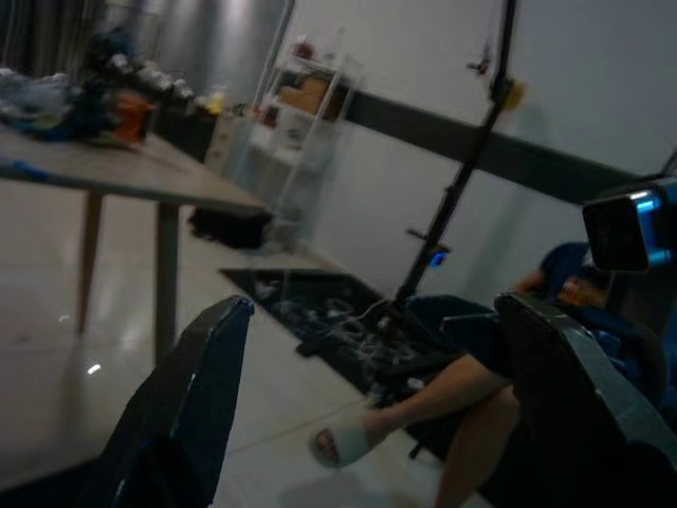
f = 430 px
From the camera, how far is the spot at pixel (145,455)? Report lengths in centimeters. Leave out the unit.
6.3
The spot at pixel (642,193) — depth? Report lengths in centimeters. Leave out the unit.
20.2
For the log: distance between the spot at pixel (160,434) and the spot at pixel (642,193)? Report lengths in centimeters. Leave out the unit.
22.2
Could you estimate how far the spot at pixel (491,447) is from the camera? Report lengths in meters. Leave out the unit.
1.002
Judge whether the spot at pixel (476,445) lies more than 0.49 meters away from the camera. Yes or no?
Yes.
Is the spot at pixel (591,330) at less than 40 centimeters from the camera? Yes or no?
Yes.
